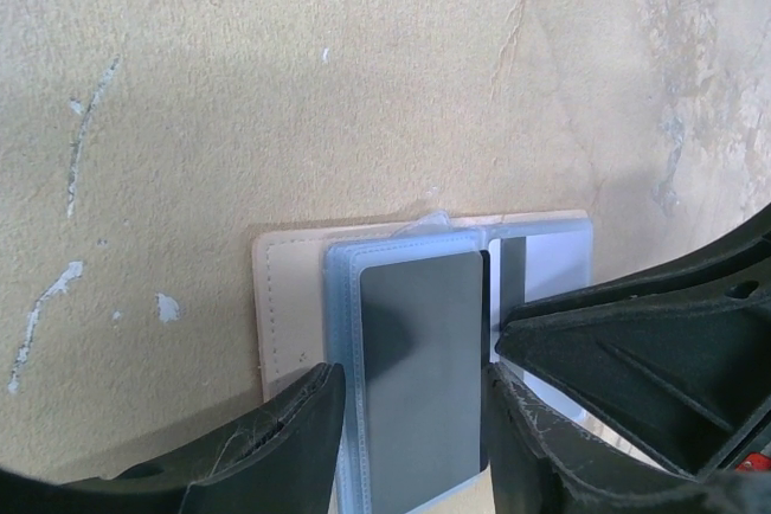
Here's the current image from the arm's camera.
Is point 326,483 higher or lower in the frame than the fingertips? Lower
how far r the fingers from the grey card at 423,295 Roughly 2.9 cm
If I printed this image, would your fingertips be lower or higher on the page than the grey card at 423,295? Lower
